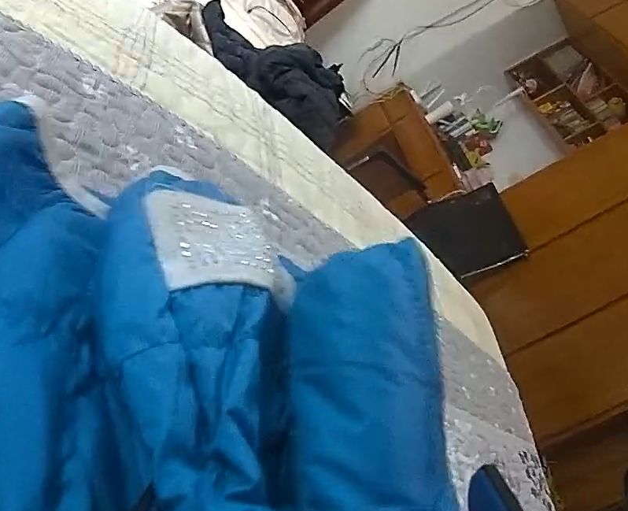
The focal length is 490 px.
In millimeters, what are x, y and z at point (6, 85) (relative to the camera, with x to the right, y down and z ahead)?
(-178, -110, 232)

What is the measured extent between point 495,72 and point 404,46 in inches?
27.42

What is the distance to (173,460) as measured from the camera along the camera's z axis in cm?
10.9

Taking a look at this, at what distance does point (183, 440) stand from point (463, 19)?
319.3 cm

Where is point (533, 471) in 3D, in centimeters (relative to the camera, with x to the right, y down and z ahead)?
(37.1, 34.6, 68.8)

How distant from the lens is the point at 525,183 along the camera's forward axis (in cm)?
208.5

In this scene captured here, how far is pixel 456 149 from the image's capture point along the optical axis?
287.0 cm

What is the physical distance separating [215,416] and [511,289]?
6.471 feet

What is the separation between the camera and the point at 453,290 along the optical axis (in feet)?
2.671

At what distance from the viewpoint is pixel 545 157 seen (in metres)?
2.760

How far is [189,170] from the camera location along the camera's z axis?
1.108ft

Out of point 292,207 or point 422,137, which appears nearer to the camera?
point 292,207

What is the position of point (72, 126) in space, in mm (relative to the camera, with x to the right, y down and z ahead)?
(-144, -85, 262)

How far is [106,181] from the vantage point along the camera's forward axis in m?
0.262

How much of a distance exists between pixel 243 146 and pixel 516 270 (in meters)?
1.749

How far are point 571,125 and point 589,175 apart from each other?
0.881m

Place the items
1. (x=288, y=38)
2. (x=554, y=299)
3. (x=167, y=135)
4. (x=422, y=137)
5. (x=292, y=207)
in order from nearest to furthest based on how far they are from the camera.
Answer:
(x=167, y=135) < (x=292, y=207) < (x=554, y=299) < (x=288, y=38) < (x=422, y=137)

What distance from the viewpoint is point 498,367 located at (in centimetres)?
80.0

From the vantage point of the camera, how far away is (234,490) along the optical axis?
10.9 cm

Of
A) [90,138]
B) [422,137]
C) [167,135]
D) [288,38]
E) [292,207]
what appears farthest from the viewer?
[422,137]

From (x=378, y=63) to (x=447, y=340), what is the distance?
2637 mm

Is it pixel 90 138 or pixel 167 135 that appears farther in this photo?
pixel 167 135

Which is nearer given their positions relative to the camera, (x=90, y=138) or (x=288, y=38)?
(x=90, y=138)
